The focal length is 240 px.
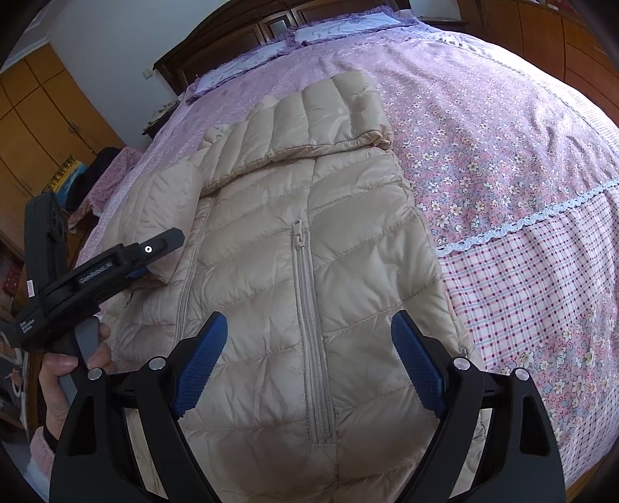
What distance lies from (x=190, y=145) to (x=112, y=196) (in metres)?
0.500

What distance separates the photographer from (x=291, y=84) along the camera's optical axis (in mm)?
531

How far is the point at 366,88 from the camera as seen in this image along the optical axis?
8.99 inches

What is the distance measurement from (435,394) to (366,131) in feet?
0.708

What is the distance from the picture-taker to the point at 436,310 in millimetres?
111

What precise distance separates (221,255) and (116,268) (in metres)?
0.098

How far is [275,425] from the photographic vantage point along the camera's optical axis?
11.1cm

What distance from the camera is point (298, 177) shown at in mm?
225

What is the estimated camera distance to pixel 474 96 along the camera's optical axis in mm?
236

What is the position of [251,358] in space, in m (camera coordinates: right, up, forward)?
(-0.037, -0.069, 0.143)

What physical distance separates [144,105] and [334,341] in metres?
2.529

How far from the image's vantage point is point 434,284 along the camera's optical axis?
0.117 metres

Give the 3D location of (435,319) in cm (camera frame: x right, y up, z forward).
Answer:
(6.8, -3.5, 11.0)

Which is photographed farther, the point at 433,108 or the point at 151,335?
the point at 433,108

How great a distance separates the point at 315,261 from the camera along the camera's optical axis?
164 millimetres

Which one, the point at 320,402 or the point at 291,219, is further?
the point at 291,219

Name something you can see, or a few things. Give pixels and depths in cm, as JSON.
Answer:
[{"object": "pink floral bed", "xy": [483, 135], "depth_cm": 18.9}]

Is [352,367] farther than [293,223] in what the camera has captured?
No
